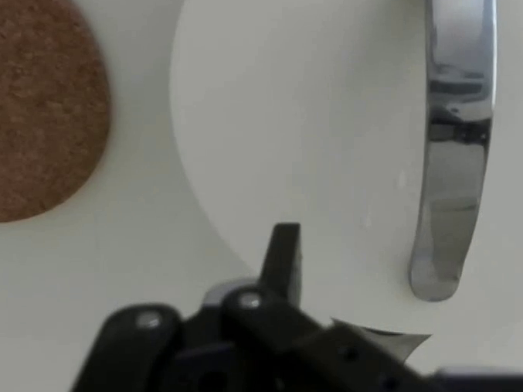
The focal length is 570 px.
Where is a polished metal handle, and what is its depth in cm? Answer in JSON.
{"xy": [449, 159], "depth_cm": 17.8}
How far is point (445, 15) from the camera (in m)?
0.164
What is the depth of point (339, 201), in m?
0.225
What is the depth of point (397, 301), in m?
0.248
